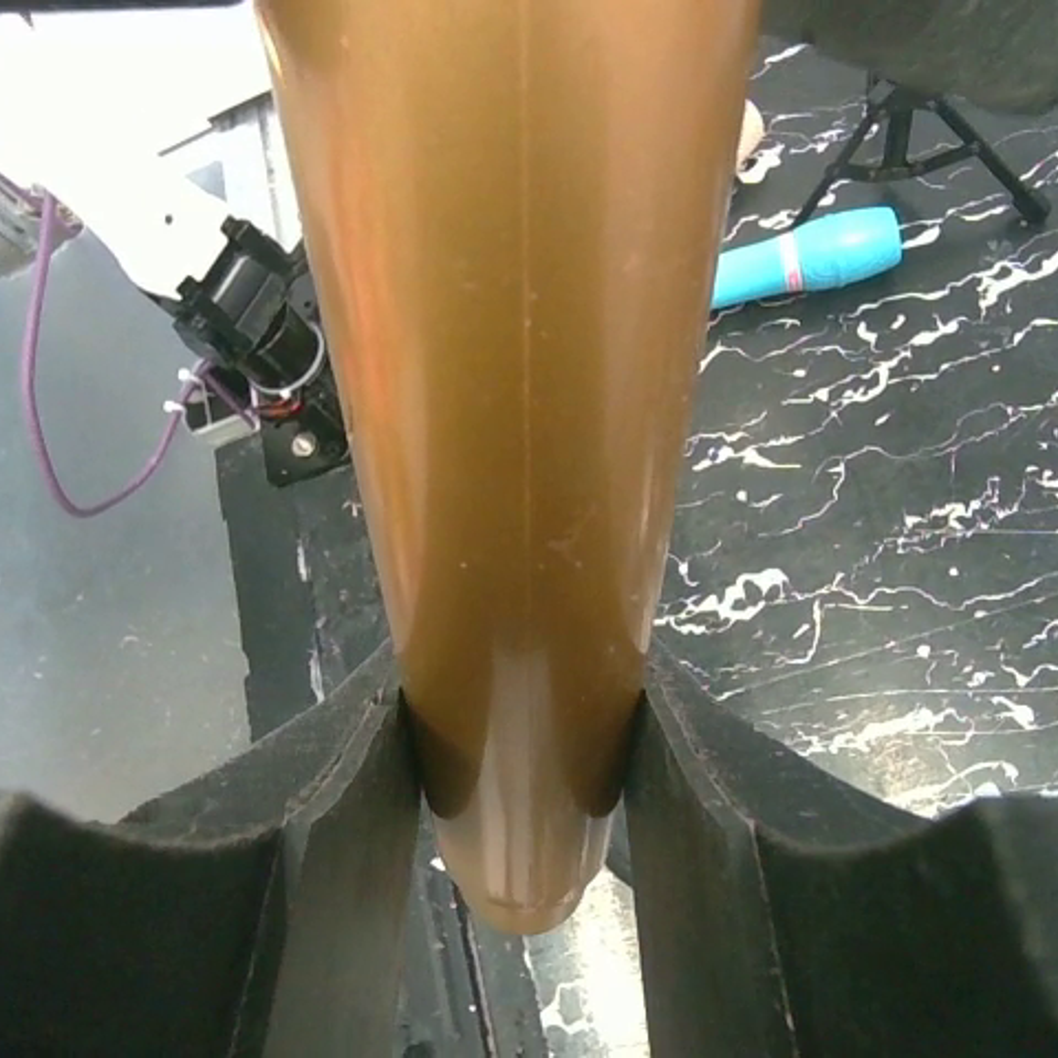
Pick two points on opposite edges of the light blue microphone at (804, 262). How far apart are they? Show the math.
True size ≈ 3.8 cm
Edge pixels: (797, 228), (810, 289)
Size in the image = √((810 - 797)² + (289 - 228)²) = 62 px
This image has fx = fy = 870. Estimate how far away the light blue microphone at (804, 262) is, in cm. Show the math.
Depth = focal length · true size / size in the image = 870 · 3.8 / 62 = 53.3 cm
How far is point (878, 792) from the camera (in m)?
0.451
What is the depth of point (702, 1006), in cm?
7.7
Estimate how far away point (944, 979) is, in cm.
4.0
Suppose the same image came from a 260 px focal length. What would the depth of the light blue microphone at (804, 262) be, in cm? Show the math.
Depth = focal length · true size / size in the image = 260 · 3.8 / 62 = 15.9 cm
